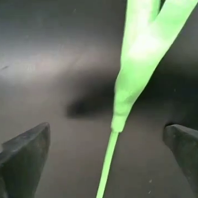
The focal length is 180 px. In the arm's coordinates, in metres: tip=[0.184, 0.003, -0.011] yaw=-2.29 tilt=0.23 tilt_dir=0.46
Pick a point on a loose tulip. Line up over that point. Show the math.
Loose tulip: pixel (129, 104)
Going straight down, the gripper lands at: (114, 127)
Error right in the image ≈ 0.009 m
Error up in the image ≈ 0.016 m
Image right, in the arm's axes = (cos(yaw), sin(yaw)) = (cos(-2.29), sin(-2.29)) = (-0.659, -0.752)
Image up, in the arm's axes = (-sin(yaw), cos(yaw)) = (0.752, -0.659)
Move = error right × image right + error up × image up = 0.009 × (-0.659, -0.752) + 0.016 × (0.752, -0.659) = (0.006, -0.017) m
New position = tip + move = (0.184, 0.003) + (0.006, -0.017) = (0.190, -0.014) m
Length of the move = √(0.006² + (-0.017)²) = 0.018 m
Lined up before moving (within 0.02 m)? 0.018 < 0.02, so yes
